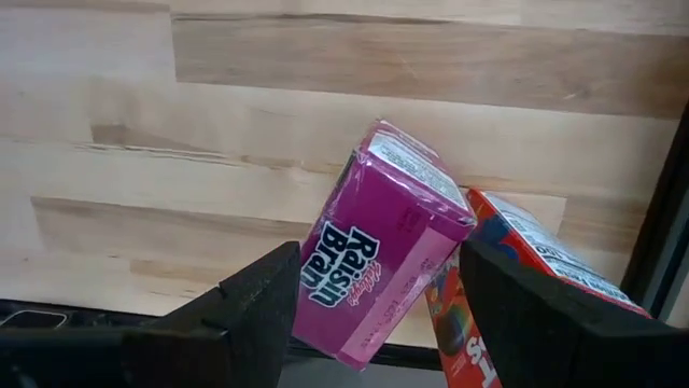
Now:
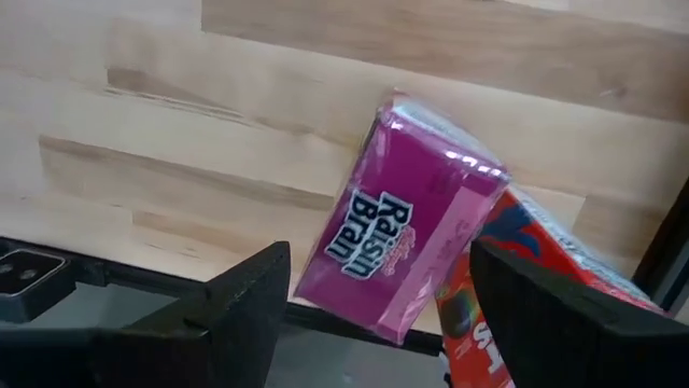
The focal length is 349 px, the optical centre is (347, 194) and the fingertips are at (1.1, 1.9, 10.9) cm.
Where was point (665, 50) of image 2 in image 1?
[620, 51]
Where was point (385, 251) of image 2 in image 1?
[351, 283]
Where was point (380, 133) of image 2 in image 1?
[355, 169]
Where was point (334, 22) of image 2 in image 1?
[303, 58]
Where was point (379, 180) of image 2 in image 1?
[350, 214]
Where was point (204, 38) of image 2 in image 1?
[179, 88]
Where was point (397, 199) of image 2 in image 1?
[365, 235]
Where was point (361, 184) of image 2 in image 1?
[333, 217]
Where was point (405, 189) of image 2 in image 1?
[374, 225]
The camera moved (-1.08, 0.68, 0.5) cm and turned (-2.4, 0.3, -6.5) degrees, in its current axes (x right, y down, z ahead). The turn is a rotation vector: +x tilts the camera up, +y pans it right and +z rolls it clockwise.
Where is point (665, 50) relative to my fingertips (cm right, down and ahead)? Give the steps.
Same point in image 1: (620, 51)
Lens distortion: small
With the camera's turn undone = (620, 51) rotated by (2.4, -0.3, 6.5) degrees = (637, 67)
Shift in x = 637 - 665 = -28 px
Pixels from centre = 637 - 347 = 290 px
Depth = (focal length * move right - pixels from centre * move ahead) / shift = (349 * (-1.08) - 290 * 0.5) / (-28) = (-376.92 - 145) / (-28) = -521.92 / (-28) = 18.6 cm
Right of the camera ≈ 17.2 cm
Down from the camera ≈ -7.8 cm
From the fingertips = (right, down, depth) - fingertips = (17.2, -7.8, 18.6) - (1.1, 1.9, 10.9) = (16.1, -9.7, 7.7) cm
Would the fingertips close on that exact spot? no
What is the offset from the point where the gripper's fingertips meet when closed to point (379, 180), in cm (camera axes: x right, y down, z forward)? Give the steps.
Same point in image 1: (350, 214)
Lens distortion: small
With the camera's turn undone = (350, 214) rotated by (2.4, -0.3, 6.5) degrees = (347, 199)
Shift in x = 347 - 379 = -32 px
Pixels from centre = 347 - 347 = 0 px
Depth = (focal length * move right - pixels from centre * move ahead) / shift = (349 * (-1.08) - 0 * 0.5) / (-32) = (-376.92 - 0) / (-32) = -376.92 / (-32) = 11.8 cm
Right of the camera = (x - centre x) * depth / focal length = (379 - 347) * 11.8 / 349 = 1.1 cm
Down from the camera = (y - centre y) * depth / focal length = (180 - 194) * 11.8 / 349 = -0.5 cm
From the fingertips = (right, down, depth) - fingertips = (1.1, -0.5, 11.8) - (1.1, 1.9, 10.9) = (0.0, -2.4, 0.9) cm
Would the fingertips close on that exact spot? no
